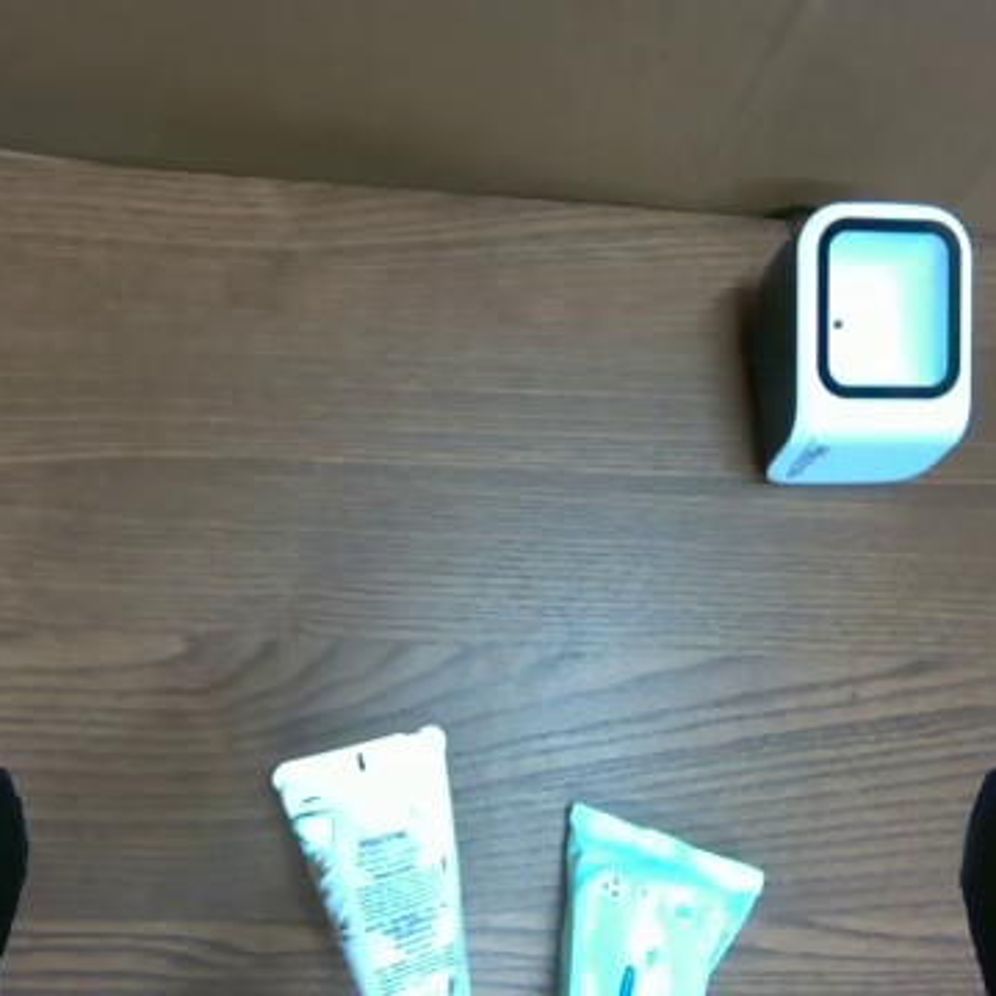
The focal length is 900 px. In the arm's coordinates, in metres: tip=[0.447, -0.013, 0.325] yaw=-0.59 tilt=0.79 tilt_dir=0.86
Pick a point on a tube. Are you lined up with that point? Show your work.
Tube: at (361, 792)
Going straight down, the gripper lands at: (382, 807)
Offset right in the picture ≈ -0.010 m
Offset up in the picture ≈ 0.006 m
Picture right, in the arm's axes = (cos(yaw), sin(yaw)) = (cos(-0.59), sin(-0.59)) = (0.831, -0.556)
Picture up, in the arm's axes = (-sin(yaw), cos(yaw)) = (0.556, 0.831)
Move = offset right × picture right + offset up × picture up = -0.010 × (0.831, -0.556) + 0.006 × (0.556, 0.831) = (-0.005, 0.011) m
New position = tip + move = (0.447, -0.013) + (-0.005, 0.011) = (0.442, -0.002) m
Distance to move = √((-0.005)² + 0.011²) = 0.012 m
Lined up (within 0.02 m)? 0.012 < 0.02, so yes
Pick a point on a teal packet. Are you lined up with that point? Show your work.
Teal packet: at (662, 897)
Going straight down, the gripper lands at: (382, 807)
Offset right in the picture ≈ 0.122 m
Offset up in the picture ≈ -0.036 m
Picture right, in the arm's axes = (cos(yaw), sin(yaw)) = (cos(-0.59), sin(-0.59)) = (0.831, -0.556)
Picture up, in the arm's axes = (-sin(yaw), cos(yaw)) = (0.556, 0.831)
Move = offset right × picture right + offset up × picture up = 0.122 × (0.831, -0.556) + (-0.036) × (0.556, 0.831) = (0.081, -0.098) m
New position = tip + move = (0.447, -0.013) + (0.081, -0.098) = (0.528, -0.111) m
Distance to move = √(0.081² + (-0.098)²) = 0.127 m
Lined up (within 0.02 m)? 0.127 ≥ 0.02, so no
